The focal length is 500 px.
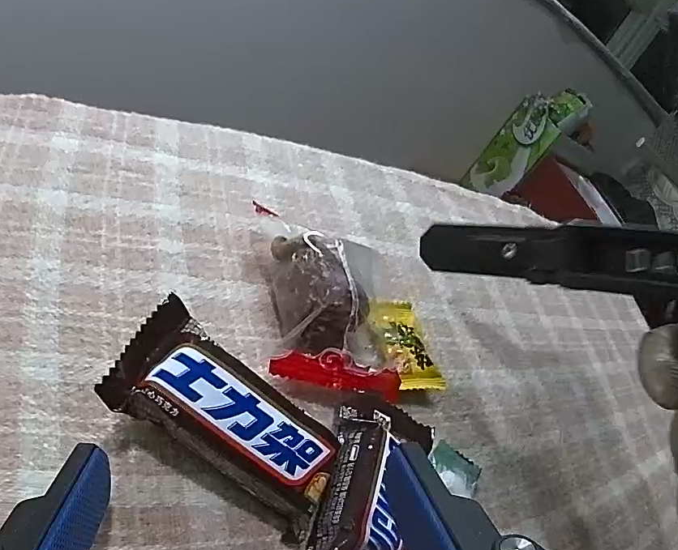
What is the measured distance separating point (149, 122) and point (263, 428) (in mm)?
174

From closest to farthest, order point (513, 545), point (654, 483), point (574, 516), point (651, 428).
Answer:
point (513, 545) → point (574, 516) → point (654, 483) → point (651, 428)

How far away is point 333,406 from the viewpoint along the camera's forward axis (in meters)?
0.176

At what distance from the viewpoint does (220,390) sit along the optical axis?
12.9 cm

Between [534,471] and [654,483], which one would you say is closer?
[534,471]

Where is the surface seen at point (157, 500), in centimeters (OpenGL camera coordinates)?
(-4.9, -6.3, -12.2)

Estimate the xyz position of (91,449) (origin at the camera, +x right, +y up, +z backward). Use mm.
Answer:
(-55, -39, -98)

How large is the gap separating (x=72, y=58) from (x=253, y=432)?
0.626m

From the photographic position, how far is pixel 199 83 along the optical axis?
2.148 ft

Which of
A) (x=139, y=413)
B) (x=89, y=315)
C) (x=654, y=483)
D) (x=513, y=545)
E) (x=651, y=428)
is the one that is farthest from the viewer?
(x=651, y=428)

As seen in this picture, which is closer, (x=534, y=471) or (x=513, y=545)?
(x=513, y=545)

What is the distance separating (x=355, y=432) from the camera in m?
0.158

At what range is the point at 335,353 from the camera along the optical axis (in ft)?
0.575

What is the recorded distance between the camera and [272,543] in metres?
0.131

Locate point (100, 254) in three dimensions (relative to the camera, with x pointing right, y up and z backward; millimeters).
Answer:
(-86, 9, -166)

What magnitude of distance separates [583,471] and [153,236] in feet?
0.802

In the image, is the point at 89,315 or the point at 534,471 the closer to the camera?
the point at 89,315

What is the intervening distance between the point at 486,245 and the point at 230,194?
0.117 meters

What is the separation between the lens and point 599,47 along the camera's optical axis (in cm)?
81.7

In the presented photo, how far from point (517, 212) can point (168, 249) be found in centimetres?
30.8

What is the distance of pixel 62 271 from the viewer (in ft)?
0.501

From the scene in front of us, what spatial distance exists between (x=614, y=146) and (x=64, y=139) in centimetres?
121.9

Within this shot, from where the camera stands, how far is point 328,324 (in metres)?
0.173
